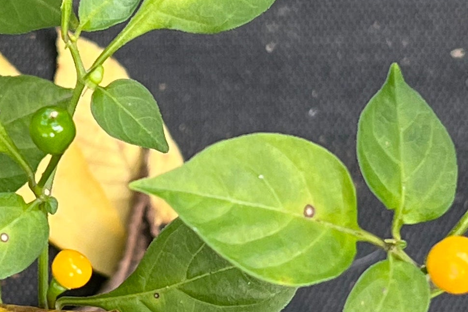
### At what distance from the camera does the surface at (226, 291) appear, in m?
0.220 m.

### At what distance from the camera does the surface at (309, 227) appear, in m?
0.190 m.

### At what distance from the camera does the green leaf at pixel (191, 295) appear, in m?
0.224 m.

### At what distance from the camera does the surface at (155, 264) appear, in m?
0.228 m.

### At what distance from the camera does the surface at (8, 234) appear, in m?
0.207 m.

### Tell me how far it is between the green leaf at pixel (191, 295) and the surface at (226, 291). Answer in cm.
0.7 cm.

